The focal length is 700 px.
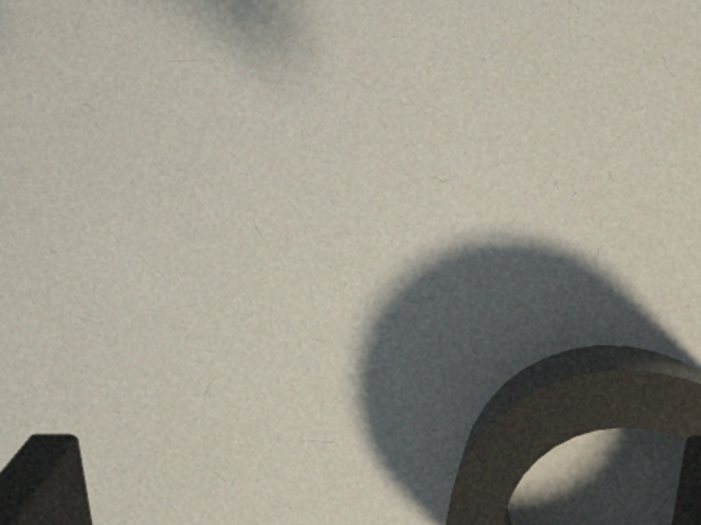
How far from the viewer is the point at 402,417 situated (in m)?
0.270

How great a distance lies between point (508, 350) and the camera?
0.849 ft

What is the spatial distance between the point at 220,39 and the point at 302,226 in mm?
82

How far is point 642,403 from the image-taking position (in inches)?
7.98

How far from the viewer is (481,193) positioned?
25.9 centimetres

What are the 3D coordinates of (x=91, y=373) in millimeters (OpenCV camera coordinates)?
(-110, 47, 302)

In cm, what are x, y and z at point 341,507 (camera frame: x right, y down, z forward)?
(-0.3, 9.7, 27.7)

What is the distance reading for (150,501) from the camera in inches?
11.72

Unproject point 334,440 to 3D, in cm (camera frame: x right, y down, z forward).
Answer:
(-0.6, 7.0, 27.7)

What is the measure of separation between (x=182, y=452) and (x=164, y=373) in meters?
0.034

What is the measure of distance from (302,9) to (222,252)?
0.101 m

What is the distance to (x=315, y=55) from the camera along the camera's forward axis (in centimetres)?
27.3

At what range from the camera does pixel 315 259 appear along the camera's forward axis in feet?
0.905

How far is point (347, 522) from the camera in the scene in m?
0.277

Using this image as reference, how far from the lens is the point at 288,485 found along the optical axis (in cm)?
28.2
